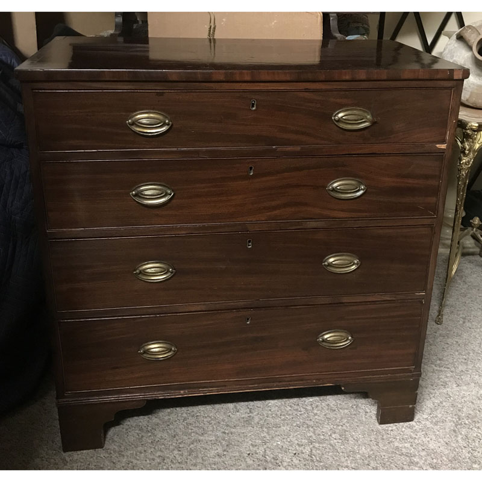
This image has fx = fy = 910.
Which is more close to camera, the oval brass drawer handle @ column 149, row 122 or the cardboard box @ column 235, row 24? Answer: oval brass drawer handle
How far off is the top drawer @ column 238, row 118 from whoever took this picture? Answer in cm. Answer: 193.8
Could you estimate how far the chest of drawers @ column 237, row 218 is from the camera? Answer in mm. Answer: 2033
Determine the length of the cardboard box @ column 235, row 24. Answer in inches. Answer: 18.0
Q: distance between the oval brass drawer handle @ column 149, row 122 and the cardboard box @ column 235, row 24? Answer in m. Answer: 0.624
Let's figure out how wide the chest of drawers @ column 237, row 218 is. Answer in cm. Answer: 90.6
